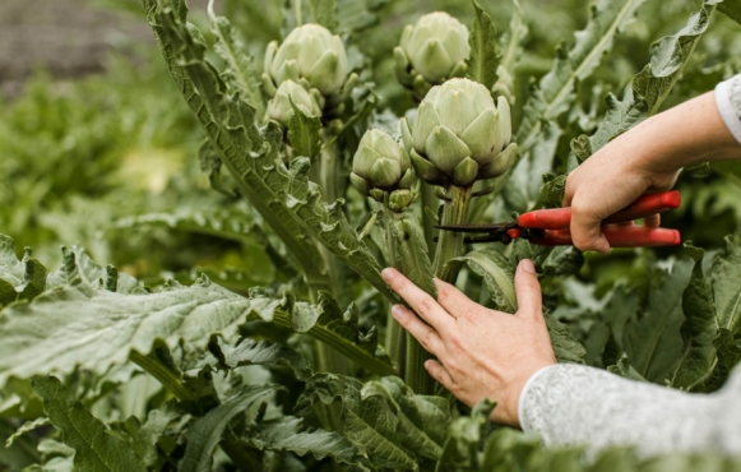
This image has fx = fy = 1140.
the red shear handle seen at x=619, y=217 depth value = 87.8 centimetres
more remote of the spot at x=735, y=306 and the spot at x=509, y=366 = the spot at x=735, y=306
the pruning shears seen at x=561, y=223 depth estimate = 88.8 centimetres
